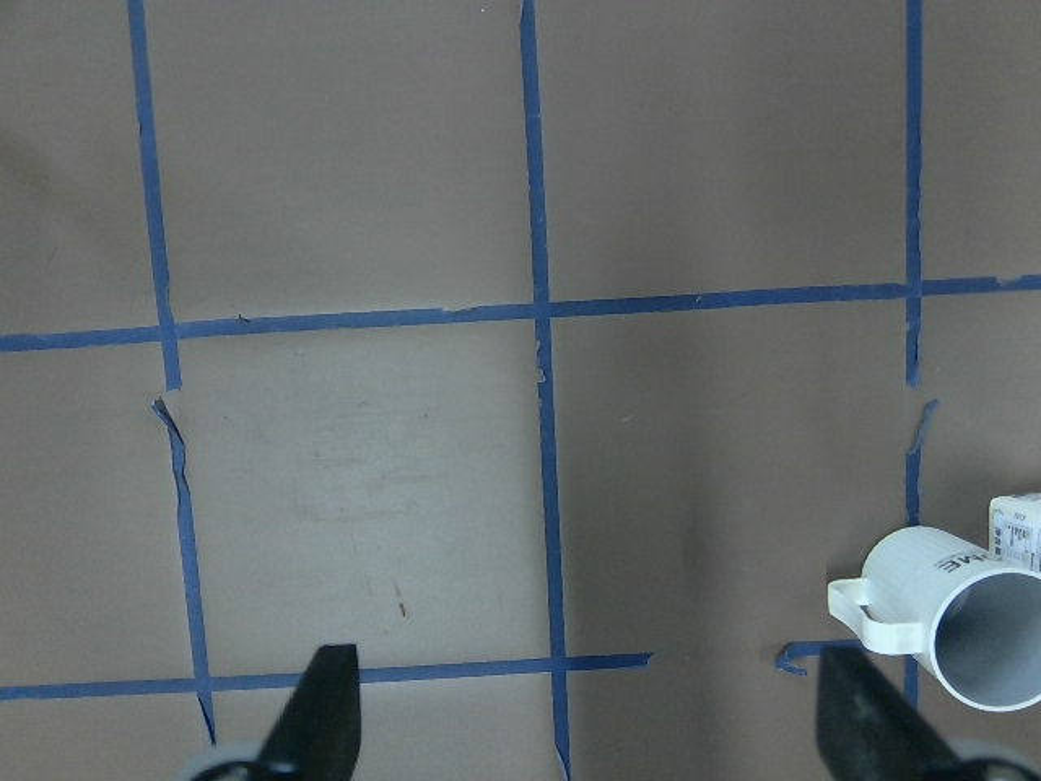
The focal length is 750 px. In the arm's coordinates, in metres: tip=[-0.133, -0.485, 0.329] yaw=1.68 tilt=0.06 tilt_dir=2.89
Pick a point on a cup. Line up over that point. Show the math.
Cup: at (934, 597)
Where the gripper would land: (538, 451)
Offset right in the picture ~ 0.214 m
Offset up in the picture ~ -0.075 m
Picture right, in the arm's axes = (cos(yaw), sin(yaw)) = (cos(1.68), sin(1.68)) = (-0.109, 0.994)
Picture up, in the arm's axes = (-sin(yaw), cos(yaw)) = (-0.994, -0.109)
Move = offset right * picture right + offset up * picture up = 0.214 * (-0.109, 0.994) + (-0.075) * (-0.994, -0.109) = (0.051, 0.221) m
Goal = tip + move = (-0.133, -0.485) + (0.051, 0.221) = (-0.082, -0.264) m
Length of the move = sqrt(0.051**2 + 0.221**2) = 0.227 m
Lined up before moving (within 0.02 m)? 0.227 >= 0.02, so no
